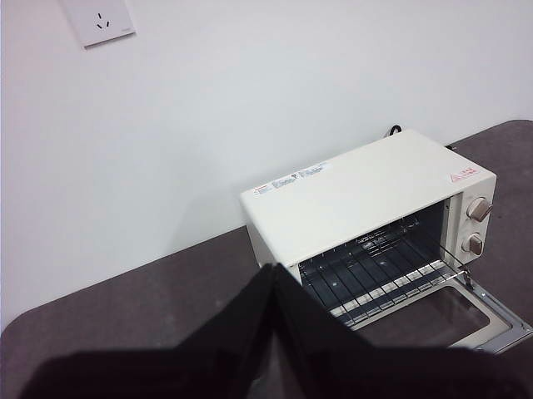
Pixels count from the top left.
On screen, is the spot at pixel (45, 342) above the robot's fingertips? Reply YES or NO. NO.
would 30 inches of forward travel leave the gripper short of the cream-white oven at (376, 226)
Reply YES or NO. NO
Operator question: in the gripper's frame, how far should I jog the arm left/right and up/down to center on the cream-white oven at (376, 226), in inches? It's 5.8 inches to the right and 6.0 inches down in the gripper's frame.
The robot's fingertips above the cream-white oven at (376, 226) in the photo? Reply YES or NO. NO.
